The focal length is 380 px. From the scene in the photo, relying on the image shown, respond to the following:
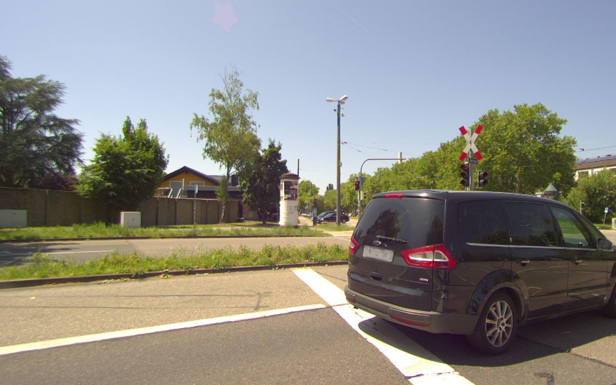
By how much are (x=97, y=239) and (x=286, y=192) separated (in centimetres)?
1686

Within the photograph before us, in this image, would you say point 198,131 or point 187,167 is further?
point 187,167

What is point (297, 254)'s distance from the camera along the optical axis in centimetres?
982

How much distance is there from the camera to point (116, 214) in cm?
2849

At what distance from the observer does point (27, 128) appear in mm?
41766

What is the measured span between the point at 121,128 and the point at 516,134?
157ft

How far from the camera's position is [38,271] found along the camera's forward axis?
6.93 metres

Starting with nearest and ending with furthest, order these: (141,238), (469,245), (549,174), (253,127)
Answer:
(469,245), (141,238), (253,127), (549,174)

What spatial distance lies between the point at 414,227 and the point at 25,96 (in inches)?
2131

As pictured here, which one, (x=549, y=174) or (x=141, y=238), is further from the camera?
(x=549, y=174)

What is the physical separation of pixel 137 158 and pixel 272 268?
20.8 meters

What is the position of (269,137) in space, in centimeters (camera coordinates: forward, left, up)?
(3889, 392, 535)

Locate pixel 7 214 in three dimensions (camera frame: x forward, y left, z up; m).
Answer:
(23.45, 18.45, -1.32)

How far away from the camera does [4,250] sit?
1069cm

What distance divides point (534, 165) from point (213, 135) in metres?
41.1

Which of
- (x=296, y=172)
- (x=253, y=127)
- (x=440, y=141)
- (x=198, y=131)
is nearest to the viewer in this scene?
(x=296, y=172)

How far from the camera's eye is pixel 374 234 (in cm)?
383

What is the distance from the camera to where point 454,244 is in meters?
3.72

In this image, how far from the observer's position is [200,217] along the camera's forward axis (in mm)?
36492

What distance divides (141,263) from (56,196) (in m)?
21.8

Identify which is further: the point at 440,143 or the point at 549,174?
the point at 440,143

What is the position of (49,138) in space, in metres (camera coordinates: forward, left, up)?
(49.70, 33.47, 6.63)

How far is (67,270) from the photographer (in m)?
7.39
